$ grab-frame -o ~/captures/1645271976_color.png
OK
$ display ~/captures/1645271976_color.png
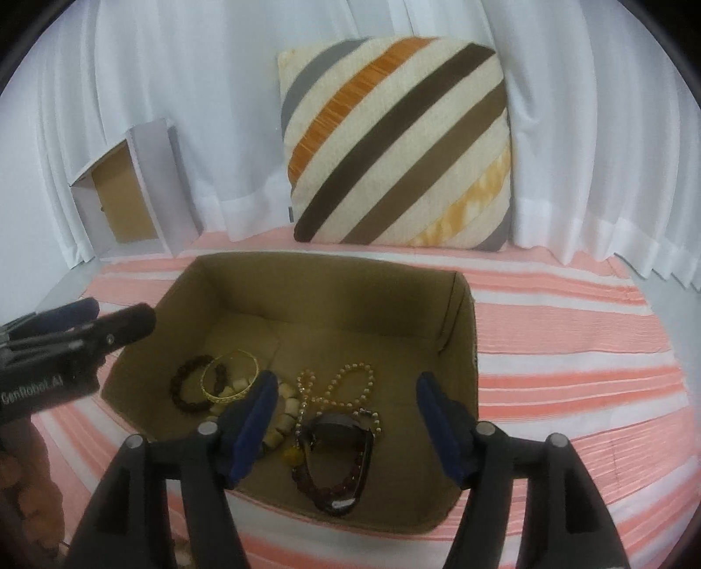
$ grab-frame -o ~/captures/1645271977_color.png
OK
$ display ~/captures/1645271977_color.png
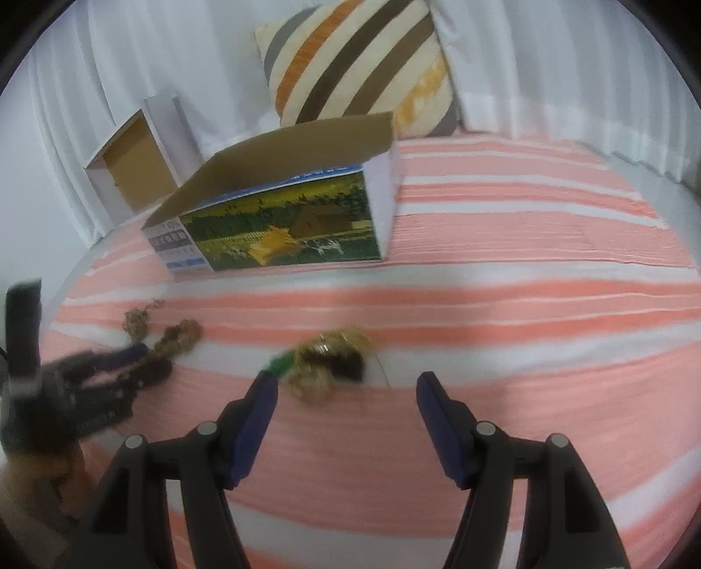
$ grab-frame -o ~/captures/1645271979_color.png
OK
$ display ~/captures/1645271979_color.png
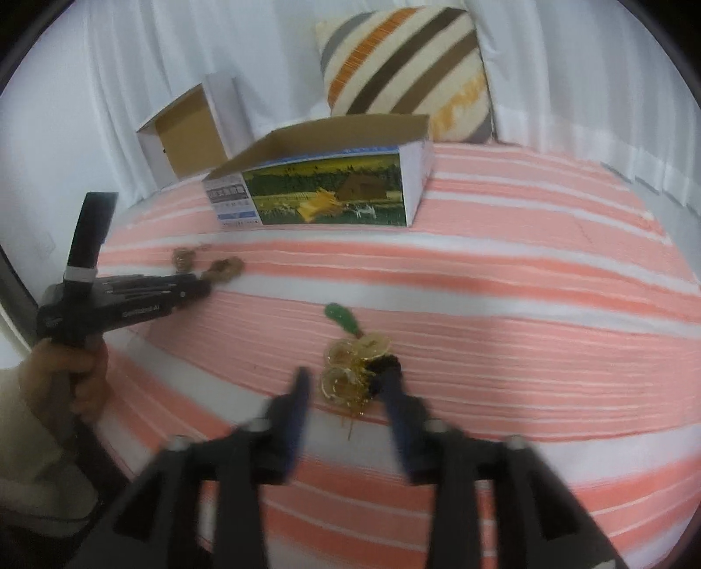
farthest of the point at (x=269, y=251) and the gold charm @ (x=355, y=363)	point at (x=269, y=251)
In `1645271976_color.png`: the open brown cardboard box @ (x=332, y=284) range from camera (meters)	0.252
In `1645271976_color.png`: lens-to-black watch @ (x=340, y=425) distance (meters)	0.172
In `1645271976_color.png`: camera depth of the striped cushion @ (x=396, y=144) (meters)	0.333
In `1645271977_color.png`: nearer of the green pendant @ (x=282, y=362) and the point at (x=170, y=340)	green pendant @ (x=282, y=362)
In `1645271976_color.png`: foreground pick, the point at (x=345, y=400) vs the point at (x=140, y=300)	point at (x=345, y=400)
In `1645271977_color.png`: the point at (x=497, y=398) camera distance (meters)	0.123
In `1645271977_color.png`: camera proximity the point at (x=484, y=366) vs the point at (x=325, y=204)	point at (x=484, y=366)
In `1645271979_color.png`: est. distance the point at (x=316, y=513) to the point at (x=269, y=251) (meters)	0.246
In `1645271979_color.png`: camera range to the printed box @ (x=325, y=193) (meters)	0.260
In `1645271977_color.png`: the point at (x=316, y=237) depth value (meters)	0.211
